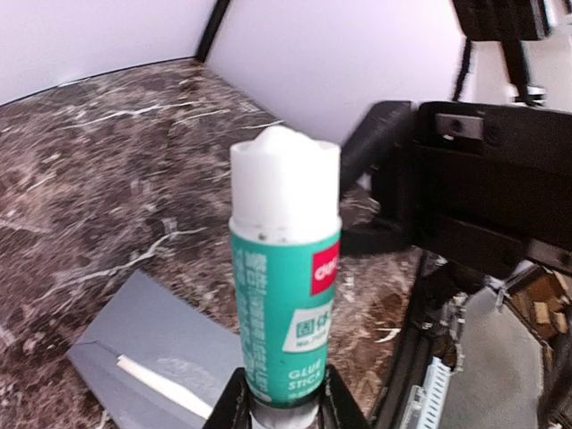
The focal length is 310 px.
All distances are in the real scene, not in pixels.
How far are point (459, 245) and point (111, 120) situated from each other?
0.501 meters

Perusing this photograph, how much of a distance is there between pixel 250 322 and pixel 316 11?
699 millimetres

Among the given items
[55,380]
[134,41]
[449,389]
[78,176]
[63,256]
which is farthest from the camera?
[134,41]

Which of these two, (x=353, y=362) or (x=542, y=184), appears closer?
(x=542, y=184)

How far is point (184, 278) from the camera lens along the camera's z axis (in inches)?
13.00

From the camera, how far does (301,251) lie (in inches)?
2.21

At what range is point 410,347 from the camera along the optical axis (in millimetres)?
413

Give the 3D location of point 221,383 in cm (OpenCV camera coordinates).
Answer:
(-6.4, 16.8, 26.9)

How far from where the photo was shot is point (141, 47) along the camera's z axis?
1.843ft

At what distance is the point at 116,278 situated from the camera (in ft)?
0.948

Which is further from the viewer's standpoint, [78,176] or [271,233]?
[78,176]

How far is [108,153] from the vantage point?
0.385 m

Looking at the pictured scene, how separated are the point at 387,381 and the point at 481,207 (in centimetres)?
34.3

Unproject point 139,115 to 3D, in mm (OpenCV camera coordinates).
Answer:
(-249, -170, 466)

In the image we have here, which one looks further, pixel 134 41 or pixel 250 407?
pixel 134 41

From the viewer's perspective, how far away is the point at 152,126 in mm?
462

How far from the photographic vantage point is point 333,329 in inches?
14.90

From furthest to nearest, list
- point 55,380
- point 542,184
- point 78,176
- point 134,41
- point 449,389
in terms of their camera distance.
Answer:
point 134,41 → point 449,389 → point 78,176 → point 55,380 → point 542,184

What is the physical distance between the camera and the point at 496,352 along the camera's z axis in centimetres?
50.2

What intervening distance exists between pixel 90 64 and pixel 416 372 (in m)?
0.795

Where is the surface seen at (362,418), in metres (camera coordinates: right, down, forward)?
(0.019, 0.049, 0.061)

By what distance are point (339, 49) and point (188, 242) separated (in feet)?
1.679

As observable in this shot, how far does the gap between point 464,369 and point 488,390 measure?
0.084m
